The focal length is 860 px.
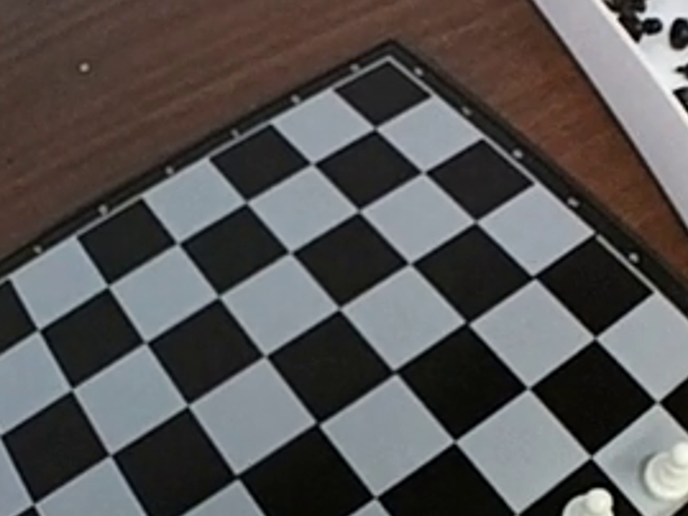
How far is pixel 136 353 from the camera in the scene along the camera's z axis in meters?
0.301

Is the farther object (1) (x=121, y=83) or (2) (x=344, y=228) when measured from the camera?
(1) (x=121, y=83)

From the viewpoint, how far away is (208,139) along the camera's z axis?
0.362 meters

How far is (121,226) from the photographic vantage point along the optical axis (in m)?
0.336

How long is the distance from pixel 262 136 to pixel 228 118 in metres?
0.039

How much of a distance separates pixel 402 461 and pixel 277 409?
0.046 m

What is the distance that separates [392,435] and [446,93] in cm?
16.1

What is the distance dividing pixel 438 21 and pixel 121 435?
25.7 centimetres

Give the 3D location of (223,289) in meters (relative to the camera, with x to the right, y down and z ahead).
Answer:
(-0.044, 0.012, 0.314)

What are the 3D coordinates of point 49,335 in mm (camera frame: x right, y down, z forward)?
(-110, 28, 309)

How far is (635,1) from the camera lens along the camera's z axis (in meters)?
0.406

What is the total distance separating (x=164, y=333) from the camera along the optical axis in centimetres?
30.5

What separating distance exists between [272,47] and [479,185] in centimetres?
14.4

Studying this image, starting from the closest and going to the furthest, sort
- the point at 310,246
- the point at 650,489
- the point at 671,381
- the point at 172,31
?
1. the point at 650,489
2. the point at 671,381
3. the point at 310,246
4. the point at 172,31

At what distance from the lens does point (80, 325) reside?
0.310 m

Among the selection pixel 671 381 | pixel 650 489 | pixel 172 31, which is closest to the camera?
pixel 650 489

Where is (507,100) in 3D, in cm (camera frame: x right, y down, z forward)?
(7.4, -7.1, 38.3)

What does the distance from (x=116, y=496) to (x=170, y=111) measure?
19.7 centimetres

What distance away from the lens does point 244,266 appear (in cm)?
32.0

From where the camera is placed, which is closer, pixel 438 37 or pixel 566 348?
pixel 566 348

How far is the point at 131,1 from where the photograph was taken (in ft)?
1.501

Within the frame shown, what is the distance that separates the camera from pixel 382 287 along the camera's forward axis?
309mm

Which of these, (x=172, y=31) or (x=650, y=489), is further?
(x=172, y=31)
